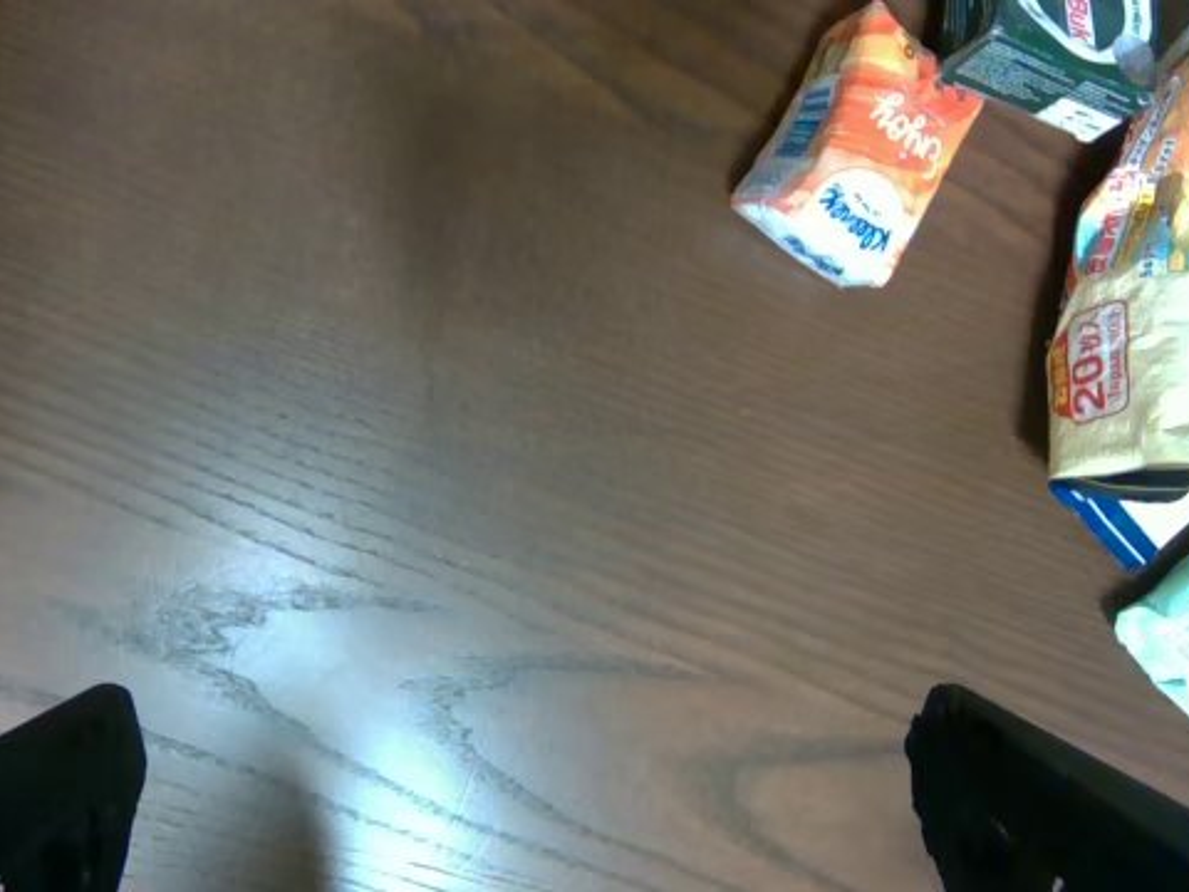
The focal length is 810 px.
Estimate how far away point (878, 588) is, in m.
0.31
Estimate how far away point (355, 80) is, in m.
0.26
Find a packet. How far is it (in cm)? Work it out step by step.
Pixel: (836, 194)
Edges: (791, 104), (935, 187)
Size in pixels = sqrt((935 - 791)^2 + (187 - 104)^2) = 166 px
True size: about 5.2 cm
Distance = focal length * true size / size in pixels = 810 * 5.2 / 166 = 25.4 cm
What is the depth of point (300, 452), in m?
0.27
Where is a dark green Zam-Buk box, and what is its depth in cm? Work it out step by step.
Pixel: (1044, 53)
Edges: (945, 70), (1150, 70)
Size in pixels = 1150 - 945 = 205 px
True size: about 6.0 cm
Distance = focal length * true size / size in pixels = 810 * 6.0 / 205 = 23.7 cm
